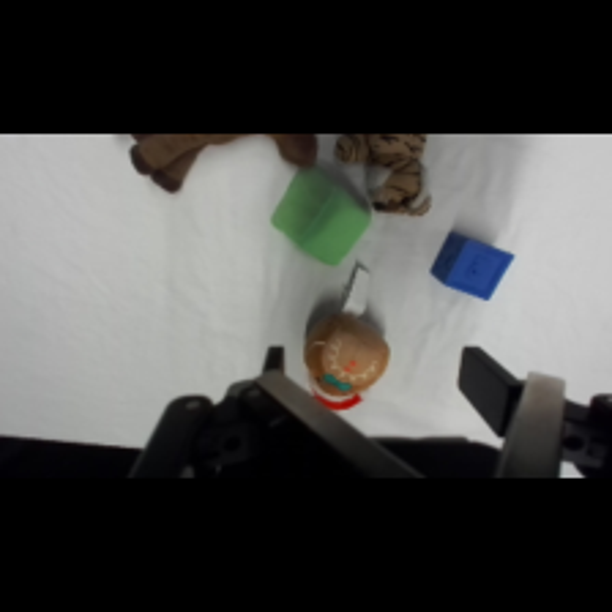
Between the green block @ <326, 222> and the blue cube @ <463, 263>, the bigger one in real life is the green block.
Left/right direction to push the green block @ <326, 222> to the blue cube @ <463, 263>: right.
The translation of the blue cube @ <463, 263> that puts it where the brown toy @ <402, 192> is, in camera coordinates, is 68 millimeters left, 71 millimeters up and 14 millimeters back.
